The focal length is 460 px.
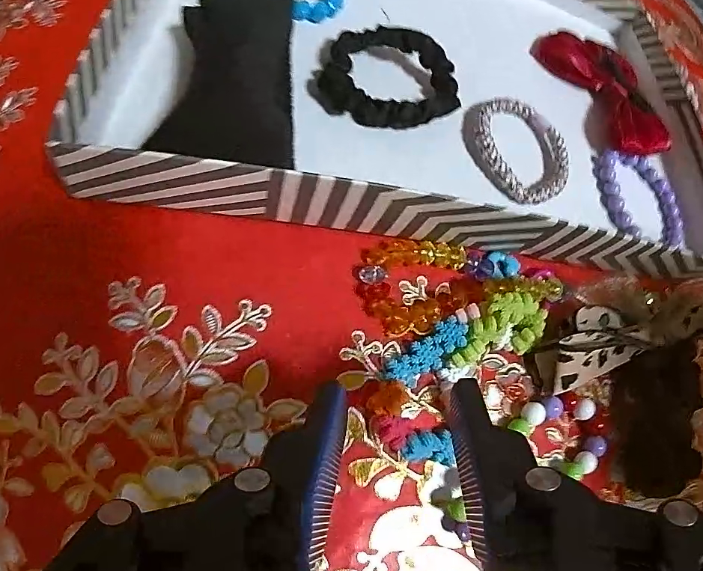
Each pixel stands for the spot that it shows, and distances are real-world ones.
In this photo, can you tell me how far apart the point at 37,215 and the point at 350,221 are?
12.5 centimetres

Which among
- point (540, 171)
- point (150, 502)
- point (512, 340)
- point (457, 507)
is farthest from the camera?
point (540, 171)

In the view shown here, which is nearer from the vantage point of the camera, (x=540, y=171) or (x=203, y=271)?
(x=203, y=271)

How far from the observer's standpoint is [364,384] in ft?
0.52

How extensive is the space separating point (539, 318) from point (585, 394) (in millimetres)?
44

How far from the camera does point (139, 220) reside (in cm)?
15.9

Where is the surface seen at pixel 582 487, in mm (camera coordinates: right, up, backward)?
(41, -37, -70)

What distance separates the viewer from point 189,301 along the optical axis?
0.507 feet

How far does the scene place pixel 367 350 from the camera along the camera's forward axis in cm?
16.3

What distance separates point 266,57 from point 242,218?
64 mm

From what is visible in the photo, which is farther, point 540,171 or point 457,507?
point 540,171

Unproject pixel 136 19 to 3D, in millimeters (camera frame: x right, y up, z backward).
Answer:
(-101, 119, -168)

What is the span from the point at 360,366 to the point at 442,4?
0.22 metres

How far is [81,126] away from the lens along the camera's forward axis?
142 millimetres

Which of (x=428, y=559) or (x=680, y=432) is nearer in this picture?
(x=428, y=559)

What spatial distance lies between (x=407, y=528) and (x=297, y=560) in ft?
0.29

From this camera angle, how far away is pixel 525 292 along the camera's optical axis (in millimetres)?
171

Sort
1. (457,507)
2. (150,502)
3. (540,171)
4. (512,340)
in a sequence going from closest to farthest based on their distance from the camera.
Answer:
(150,502)
(457,507)
(512,340)
(540,171)

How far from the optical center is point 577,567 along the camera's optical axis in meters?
0.05

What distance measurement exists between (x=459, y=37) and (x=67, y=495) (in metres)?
0.29

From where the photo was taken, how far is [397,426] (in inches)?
6.07

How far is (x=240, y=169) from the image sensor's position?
13.3 cm

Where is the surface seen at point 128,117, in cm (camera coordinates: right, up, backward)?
(-9.6, 6.9, -16.9)
